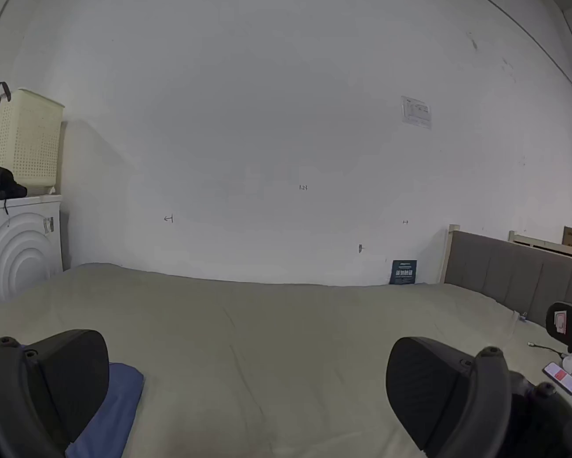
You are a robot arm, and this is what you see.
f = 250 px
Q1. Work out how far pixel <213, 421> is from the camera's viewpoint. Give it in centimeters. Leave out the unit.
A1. 35.2

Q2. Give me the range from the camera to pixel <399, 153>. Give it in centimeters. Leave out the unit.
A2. 124.8

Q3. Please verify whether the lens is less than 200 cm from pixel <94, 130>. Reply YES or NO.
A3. YES

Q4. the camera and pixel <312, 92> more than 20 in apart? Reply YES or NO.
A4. YES

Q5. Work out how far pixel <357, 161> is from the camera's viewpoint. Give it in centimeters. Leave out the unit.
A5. 121.8

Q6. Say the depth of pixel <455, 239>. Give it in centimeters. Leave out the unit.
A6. 125.8

